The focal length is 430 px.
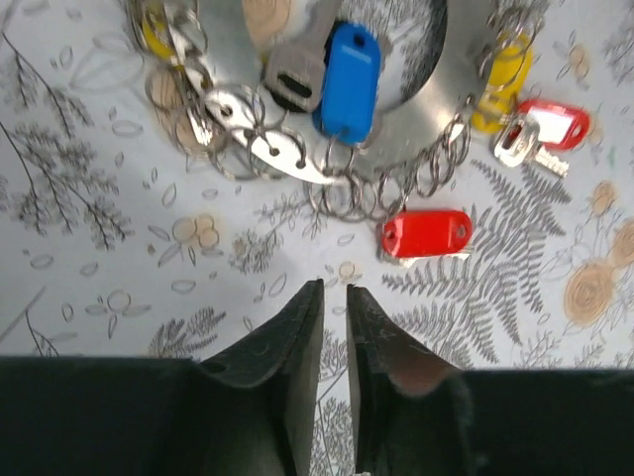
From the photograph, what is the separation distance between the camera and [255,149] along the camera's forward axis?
0.17m

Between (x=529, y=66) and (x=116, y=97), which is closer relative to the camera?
(x=116, y=97)

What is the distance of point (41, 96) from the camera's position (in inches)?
5.86

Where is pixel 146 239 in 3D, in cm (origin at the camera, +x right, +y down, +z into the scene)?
(-6.5, 0.1, 16.7)

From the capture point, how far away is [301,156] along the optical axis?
171 mm

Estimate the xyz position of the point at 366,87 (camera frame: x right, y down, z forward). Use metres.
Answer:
(0.020, -0.059, 0.168)

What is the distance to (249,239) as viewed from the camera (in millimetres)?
179

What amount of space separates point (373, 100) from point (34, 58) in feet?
0.39

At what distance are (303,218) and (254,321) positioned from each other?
1.95 inches

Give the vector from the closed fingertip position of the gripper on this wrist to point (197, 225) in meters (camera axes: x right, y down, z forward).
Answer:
(-0.053, -0.025, 0.023)

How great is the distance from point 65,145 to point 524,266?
0.22 metres

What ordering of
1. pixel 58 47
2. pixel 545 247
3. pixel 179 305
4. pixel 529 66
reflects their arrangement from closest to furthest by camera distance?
pixel 58 47, pixel 179 305, pixel 529 66, pixel 545 247

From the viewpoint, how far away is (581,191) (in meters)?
0.23

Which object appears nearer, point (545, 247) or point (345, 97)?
point (345, 97)

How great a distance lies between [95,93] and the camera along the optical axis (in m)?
0.15

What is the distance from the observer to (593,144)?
227 mm

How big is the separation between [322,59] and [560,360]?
22.0 centimetres

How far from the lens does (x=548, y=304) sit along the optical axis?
23.8 centimetres

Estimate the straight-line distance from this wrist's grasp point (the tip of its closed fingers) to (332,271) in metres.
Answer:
0.04

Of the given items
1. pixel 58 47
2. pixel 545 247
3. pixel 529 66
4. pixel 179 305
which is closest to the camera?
pixel 58 47

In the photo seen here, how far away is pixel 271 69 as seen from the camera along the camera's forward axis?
159mm

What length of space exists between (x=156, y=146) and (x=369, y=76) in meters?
0.09

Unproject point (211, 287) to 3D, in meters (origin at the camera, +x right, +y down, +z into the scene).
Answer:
(-0.043, 0.020, 0.178)

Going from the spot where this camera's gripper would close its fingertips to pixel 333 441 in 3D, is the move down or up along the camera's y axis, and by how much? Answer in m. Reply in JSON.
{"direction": "down", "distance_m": 0.080}

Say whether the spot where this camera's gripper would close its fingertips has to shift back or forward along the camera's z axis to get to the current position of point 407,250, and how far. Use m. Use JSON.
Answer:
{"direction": "forward", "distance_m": 0.043}

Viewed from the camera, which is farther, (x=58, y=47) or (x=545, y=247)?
(x=545, y=247)
